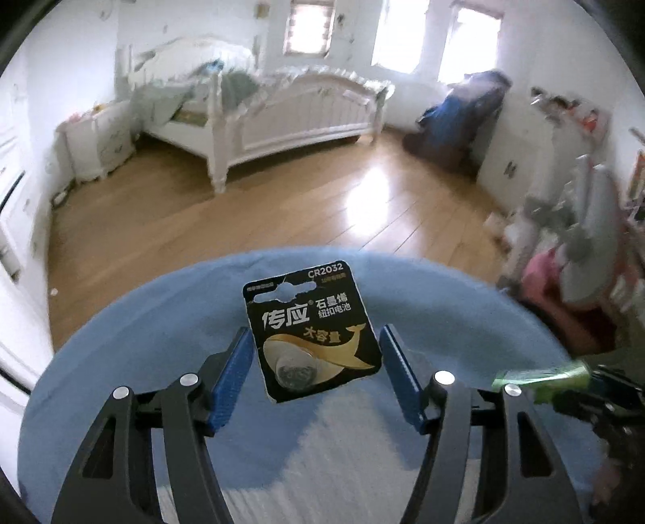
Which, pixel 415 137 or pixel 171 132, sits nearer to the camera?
pixel 171 132

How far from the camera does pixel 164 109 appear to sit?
52.30 inches

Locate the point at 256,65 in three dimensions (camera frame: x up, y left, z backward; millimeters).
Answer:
(2864, 856, -2549)

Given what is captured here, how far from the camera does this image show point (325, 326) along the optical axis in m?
0.113

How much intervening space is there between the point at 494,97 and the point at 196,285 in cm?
280.4

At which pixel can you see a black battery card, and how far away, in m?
(312,334), 0.112 m

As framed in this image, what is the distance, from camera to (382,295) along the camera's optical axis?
0.186 m

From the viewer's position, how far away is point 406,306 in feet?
0.595

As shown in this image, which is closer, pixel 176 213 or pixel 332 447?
pixel 332 447

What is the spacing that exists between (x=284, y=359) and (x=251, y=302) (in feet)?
0.108

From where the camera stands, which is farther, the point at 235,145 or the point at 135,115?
the point at 135,115

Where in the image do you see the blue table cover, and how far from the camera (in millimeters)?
(141,343), 130 millimeters

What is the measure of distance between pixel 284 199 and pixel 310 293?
4.245 ft

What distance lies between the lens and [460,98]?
5.588 feet

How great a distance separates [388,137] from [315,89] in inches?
66.94

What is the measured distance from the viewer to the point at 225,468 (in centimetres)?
9.4

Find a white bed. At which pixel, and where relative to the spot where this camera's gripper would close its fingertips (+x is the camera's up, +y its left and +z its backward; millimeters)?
(281, 117), offset (976, 221, -1206)

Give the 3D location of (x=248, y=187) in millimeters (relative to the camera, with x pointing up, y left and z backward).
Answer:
(489, 412, -1405)

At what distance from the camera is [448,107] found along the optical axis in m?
1.827

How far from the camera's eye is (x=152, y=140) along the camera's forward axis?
1.940 metres
